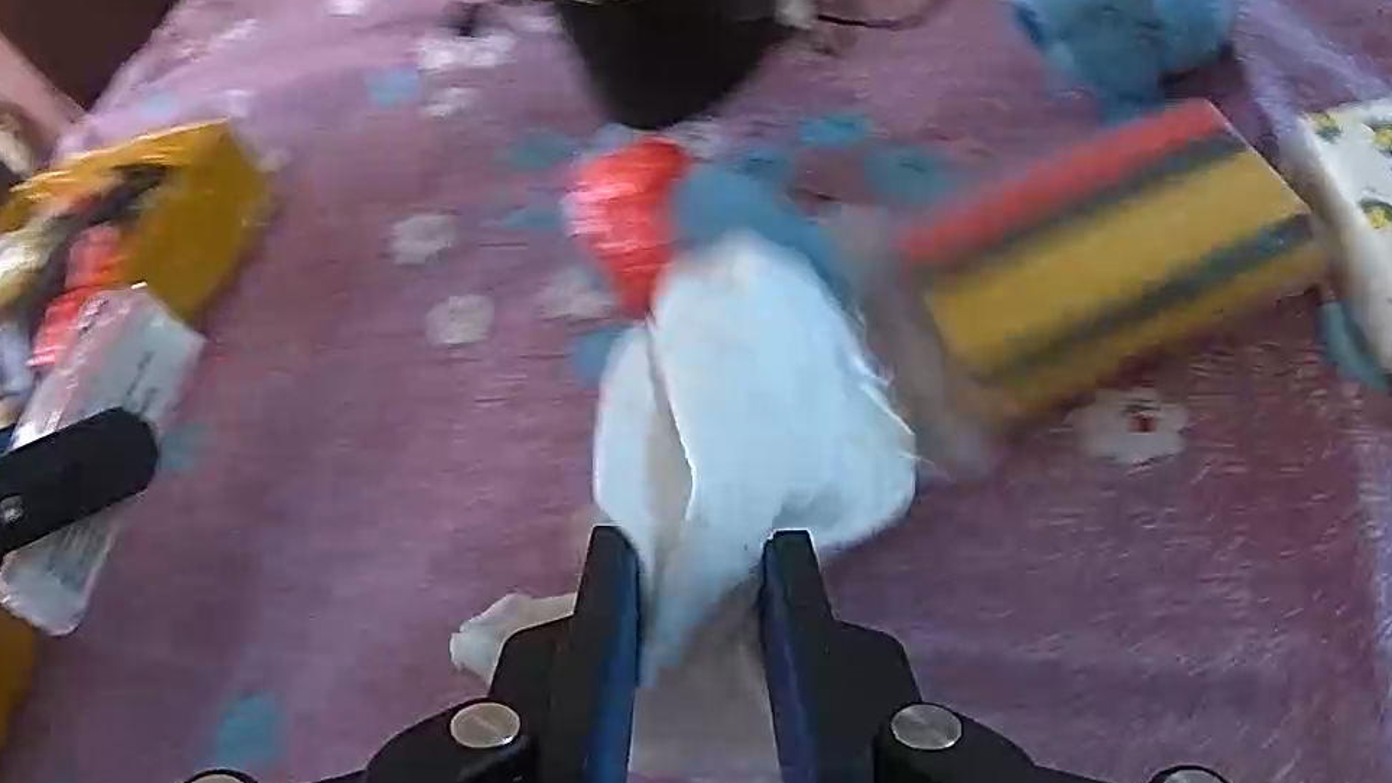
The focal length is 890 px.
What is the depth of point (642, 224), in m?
0.199
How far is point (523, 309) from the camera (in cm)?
23.7
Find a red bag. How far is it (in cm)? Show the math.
Position in the image: (625, 208)
Opposite edges: (607, 283), (637, 138)
Apparent size = sqrt((637 - 607)**2 + (283 - 138)**2) = 148 px
Real size ~ 3.5 cm
Distance from the camera = focal length * real size / apparent size = 890 * 3.5 / 148 = 21.0 cm
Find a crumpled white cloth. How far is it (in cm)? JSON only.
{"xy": [762, 396], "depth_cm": 13.4}
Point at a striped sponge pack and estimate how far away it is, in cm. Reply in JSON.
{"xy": [1109, 252], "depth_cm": 15.8}
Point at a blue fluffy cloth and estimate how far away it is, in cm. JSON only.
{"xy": [1109, 6], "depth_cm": 17.7}
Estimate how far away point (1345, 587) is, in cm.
11.9
